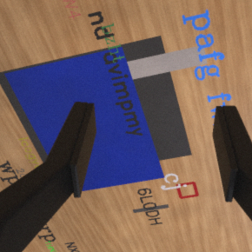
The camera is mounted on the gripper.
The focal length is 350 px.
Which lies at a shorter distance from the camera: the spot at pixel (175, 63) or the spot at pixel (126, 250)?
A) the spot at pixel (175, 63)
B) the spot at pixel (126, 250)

A

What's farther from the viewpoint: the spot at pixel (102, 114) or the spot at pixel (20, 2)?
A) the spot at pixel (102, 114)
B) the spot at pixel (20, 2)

A

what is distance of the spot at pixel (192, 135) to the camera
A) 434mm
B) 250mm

B

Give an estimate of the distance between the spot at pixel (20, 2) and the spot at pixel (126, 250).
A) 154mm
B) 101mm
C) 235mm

C

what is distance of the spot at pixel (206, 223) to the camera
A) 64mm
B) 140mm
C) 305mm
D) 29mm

C

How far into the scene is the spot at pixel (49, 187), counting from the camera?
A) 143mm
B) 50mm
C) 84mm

C

